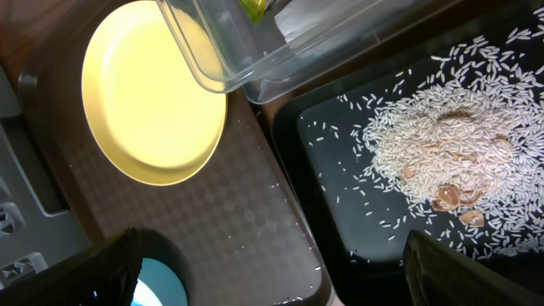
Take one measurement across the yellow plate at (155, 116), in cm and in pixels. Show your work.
True size ≈ 18.7 cm
Opposite edges: (95, 32), (199, 169)
Size in the image = √((199 - 95)² + (169 - 32)²) = 172 px
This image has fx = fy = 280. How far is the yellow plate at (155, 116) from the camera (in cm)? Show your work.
Distance from the camera = focal length · true size / size in the image = 280 · 18.7 / 172 = 30.4 cm
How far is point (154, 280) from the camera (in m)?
0.306
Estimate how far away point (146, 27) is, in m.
0.287
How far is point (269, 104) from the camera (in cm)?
25.7
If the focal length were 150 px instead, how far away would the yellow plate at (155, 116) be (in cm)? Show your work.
Distance from the camera = focal length · true size / size in the image = 150 · 18.7 / 172 = 16.3 cm
